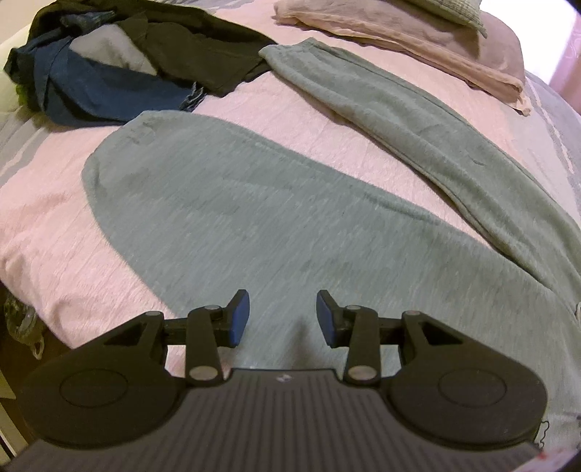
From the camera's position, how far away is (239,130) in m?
0.31

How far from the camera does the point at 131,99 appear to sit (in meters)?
0.37

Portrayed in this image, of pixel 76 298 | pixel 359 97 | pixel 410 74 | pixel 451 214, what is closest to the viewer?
pixel 76 298

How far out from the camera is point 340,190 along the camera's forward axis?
27.2 centimetres

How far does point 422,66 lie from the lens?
493 mm

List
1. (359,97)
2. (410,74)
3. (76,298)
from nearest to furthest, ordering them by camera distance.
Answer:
(76,298), (359,97), (410,74)

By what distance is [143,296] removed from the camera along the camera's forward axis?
0.665ft

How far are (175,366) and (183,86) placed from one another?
442 mm

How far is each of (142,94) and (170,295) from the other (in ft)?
1.27

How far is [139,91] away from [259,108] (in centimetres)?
24.5

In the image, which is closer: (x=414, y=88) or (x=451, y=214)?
(x=451, y=214)

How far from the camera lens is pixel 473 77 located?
18.48 inches

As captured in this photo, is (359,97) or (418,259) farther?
(359,97)

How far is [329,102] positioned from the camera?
36.1 centimetres

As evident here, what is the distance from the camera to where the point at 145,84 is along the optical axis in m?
0.40

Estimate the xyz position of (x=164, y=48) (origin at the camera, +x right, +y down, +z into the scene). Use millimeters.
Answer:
(-245, -376, 404)

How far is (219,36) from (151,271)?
55.8 centimetres

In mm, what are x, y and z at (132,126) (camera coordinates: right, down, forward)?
(-215, -150, 309)

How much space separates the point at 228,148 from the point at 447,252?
0.26 m

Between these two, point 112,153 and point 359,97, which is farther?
point 359,97

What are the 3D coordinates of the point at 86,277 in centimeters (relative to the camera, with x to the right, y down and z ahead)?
(-19.4, 4.2, 20.5)

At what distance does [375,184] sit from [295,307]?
0.17 meters

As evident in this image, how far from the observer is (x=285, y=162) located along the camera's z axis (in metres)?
0.29
